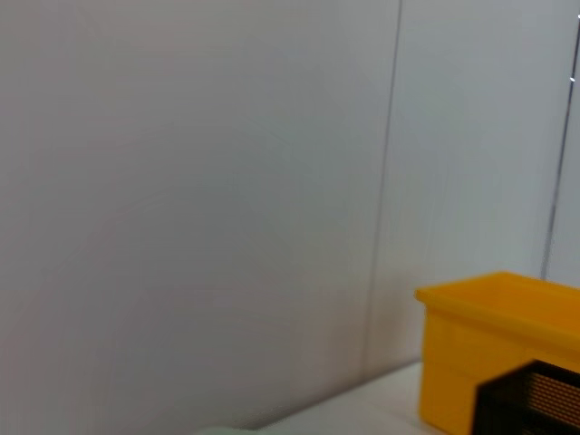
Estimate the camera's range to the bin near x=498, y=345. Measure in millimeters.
Estimated at 416 mm.
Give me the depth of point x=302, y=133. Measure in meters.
0.453 m from the camera.
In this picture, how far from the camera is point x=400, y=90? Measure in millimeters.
That's 527 mm.
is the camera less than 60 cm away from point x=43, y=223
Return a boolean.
True
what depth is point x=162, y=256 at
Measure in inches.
I'd say 15.2 in.
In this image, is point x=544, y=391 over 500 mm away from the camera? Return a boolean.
False
